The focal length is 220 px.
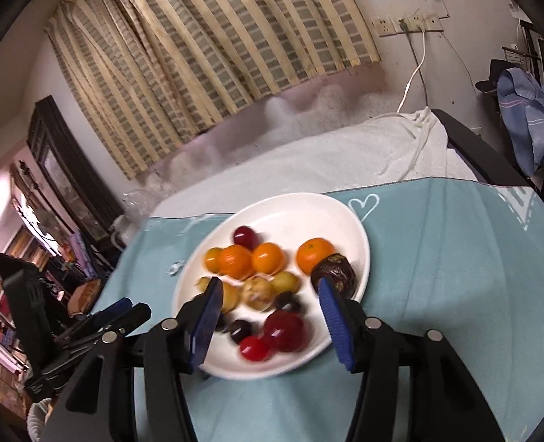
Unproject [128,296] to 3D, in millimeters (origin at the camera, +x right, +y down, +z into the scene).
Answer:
(-317, 164, 392)

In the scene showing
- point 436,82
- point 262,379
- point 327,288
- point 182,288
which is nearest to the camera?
point 327,288

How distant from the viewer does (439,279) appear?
0.15 metres

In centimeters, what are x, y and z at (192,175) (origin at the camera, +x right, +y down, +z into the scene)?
(-45.4, -26.0, 117.9)

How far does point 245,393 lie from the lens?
170 mm

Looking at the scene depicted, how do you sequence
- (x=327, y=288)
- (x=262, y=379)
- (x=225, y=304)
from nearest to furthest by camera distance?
(x=327, y=288) → (x=262, y=379) → (x=225, y=304)

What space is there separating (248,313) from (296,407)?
124 millimetres

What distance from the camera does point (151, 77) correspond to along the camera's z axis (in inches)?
26.96

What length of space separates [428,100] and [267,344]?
1048mm

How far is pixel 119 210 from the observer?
1.37m

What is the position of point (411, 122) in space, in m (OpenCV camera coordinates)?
(0.282, -0.201, 0.349)

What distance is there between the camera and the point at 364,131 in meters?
0.40

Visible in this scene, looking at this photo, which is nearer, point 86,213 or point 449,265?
point 449,265

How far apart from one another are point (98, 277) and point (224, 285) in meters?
1.96

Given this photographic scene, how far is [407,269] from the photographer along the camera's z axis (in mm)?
175

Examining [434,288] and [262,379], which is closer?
[434,288]

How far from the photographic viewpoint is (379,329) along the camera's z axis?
6.9cm

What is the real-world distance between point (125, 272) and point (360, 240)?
0.53 meters

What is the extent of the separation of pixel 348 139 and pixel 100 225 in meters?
1.67

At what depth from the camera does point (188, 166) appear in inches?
45.12

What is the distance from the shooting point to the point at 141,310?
0.17 meters

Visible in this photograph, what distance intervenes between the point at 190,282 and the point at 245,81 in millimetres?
809

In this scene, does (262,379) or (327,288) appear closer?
(327,288)
